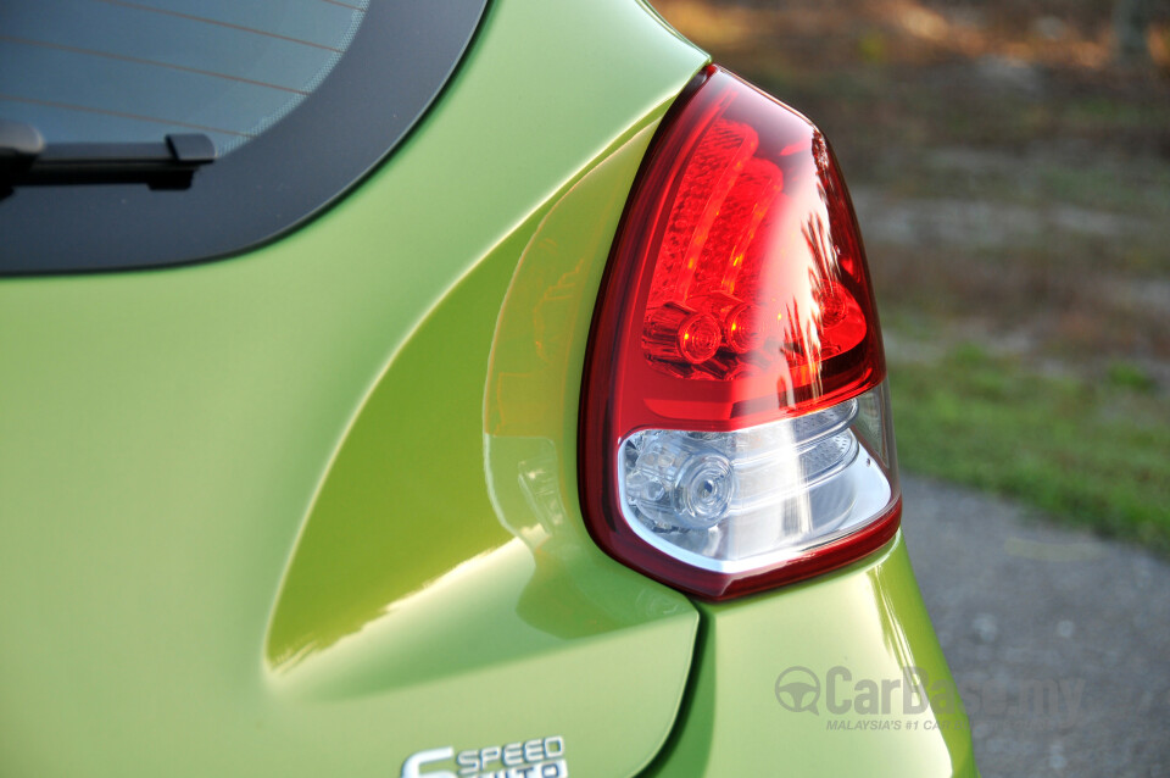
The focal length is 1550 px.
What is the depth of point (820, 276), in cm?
116.3
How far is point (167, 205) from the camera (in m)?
1.088
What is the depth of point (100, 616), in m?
1.029
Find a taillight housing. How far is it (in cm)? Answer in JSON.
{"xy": [736, 359], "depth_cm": 114.0}
